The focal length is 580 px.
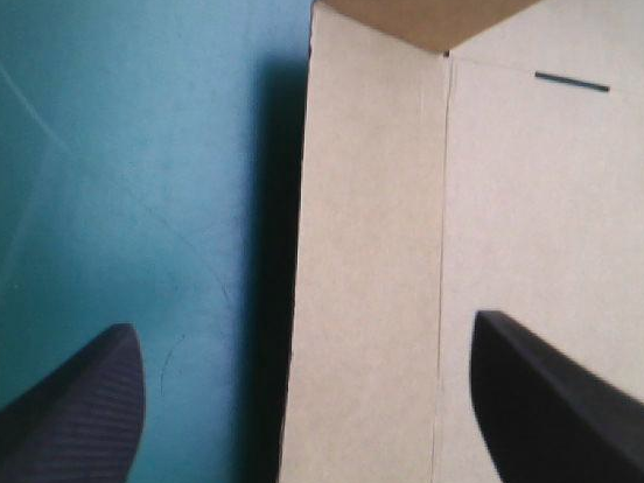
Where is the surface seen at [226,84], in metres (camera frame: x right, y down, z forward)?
(-0.043, -0.072, 0.258)

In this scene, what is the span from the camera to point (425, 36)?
288 millimetres

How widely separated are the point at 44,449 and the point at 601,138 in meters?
0.361

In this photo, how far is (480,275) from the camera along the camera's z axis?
31.9cm

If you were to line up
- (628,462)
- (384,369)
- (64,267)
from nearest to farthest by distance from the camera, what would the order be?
(628,462) → (64,267) → (384,369)

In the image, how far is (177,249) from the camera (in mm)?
248

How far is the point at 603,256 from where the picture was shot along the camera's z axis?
0.360m

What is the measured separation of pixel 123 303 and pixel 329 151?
0.375ft

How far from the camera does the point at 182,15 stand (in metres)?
0.251

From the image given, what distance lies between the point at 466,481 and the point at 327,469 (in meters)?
0.086

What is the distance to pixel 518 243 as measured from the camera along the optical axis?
1.084ft

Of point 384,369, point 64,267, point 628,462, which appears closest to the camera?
point 628,462

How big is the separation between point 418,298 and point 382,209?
0.051 m

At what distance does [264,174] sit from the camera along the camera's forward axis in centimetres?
26.6

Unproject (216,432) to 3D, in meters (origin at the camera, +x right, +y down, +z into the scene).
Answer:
(-0.046, 0.083, 0.257)

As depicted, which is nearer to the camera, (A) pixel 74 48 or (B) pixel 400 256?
(A) pixel 74 48

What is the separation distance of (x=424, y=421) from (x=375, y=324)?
2.30 inches

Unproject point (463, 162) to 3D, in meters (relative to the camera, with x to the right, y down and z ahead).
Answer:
(0.077, -0.043, 0.315)

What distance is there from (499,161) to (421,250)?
0.239ft

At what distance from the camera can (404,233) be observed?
11.68 inches

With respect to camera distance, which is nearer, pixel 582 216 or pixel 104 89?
pixel 104 89

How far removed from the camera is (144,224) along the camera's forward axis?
0.795 feet

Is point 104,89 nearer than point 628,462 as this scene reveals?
No
